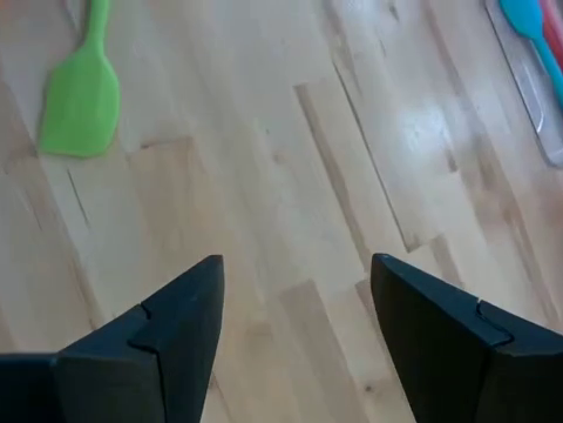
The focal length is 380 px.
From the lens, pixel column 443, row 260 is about 32.7cm away.
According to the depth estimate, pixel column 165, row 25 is 25.3cm from the camera.
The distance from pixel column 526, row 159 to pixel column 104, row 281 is 39.7cm.
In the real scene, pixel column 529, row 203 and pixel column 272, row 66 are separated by 28.8cm, point to point.
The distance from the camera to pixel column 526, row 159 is 38.7cm.
